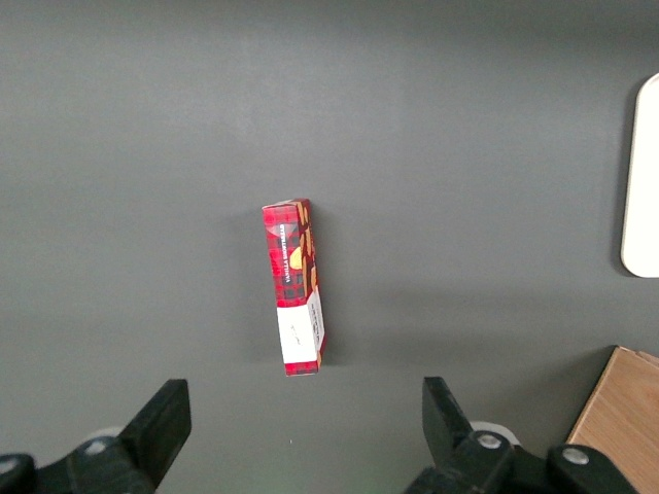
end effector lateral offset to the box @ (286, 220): 3.5 cm left.
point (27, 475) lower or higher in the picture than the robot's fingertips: Lower.
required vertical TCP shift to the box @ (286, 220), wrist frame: 4.1 cm up.
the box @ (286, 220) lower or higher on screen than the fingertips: Higher.
